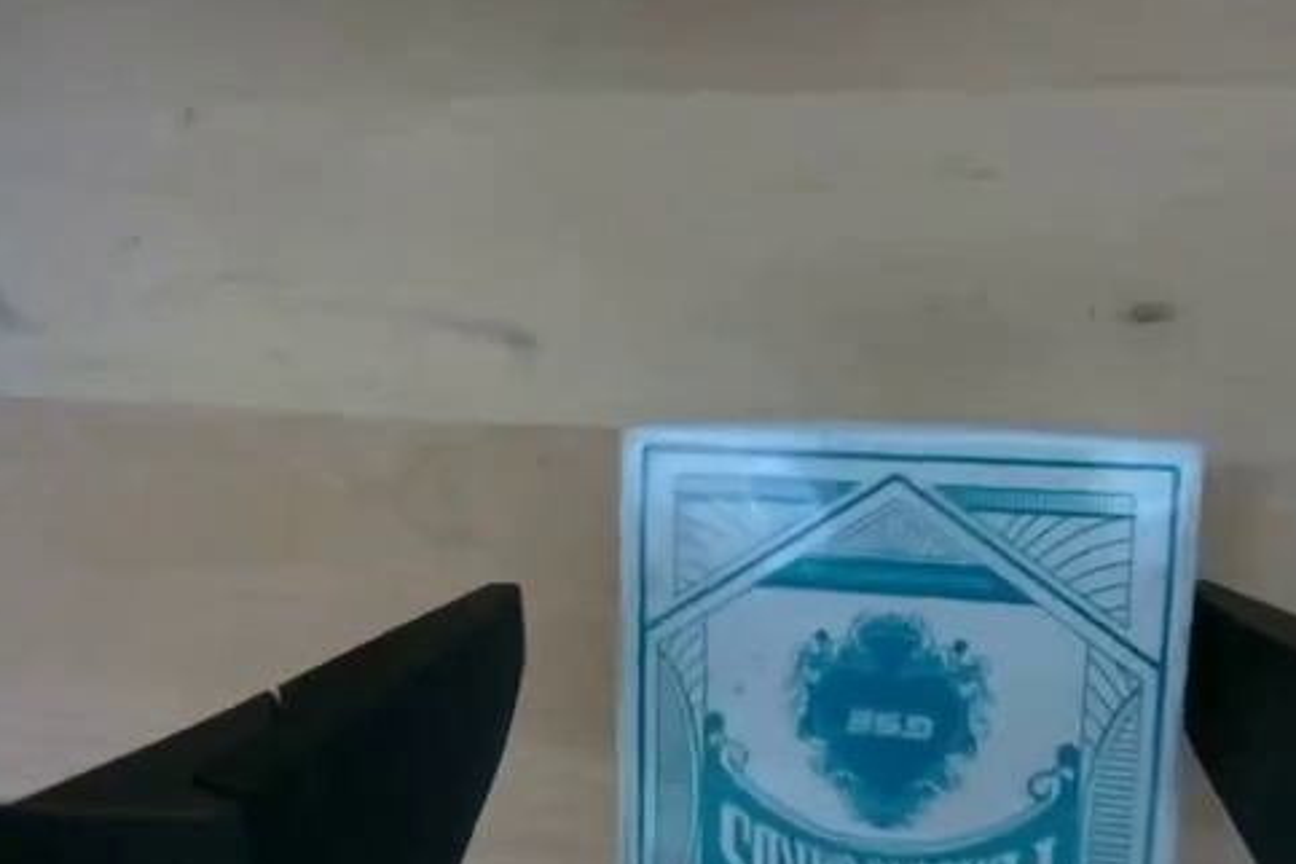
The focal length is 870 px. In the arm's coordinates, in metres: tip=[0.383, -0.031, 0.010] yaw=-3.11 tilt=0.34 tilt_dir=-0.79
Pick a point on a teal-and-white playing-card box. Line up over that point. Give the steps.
Teal-and-white playing-card box: at (908, 690)
Going straight down, the gripper lands at: (838, 614)
Gap right in the picture ≈ 0.010 m
Gap up in the picture ≈ -0.004 m
Picture right, in the arm's axes = (cos(yaw), sin(yaw)) = (cos(-3.11), sin(-3.11)) = (-1.000, -0.032)
Picture up, in the arm's axes = (-sin(yaw), cos(yaw)) = (0.032, -1.000)
Move = gap right × picture right + gap up × picture up = 0.010 × (-1.000, -0.032) + (-0.004) × (0.032, -1.000) = (-0.010, 0.004) m
Target = tip + move = (0.383, -0.031) + (-0.010, 0.004) = (0.373, -0.027) m
Distance to move = √((-0.010)² + 0.004²) = 0.011 m
Lined up to begin with (within 0.02 m)? 0.011 < 0.02, so yes
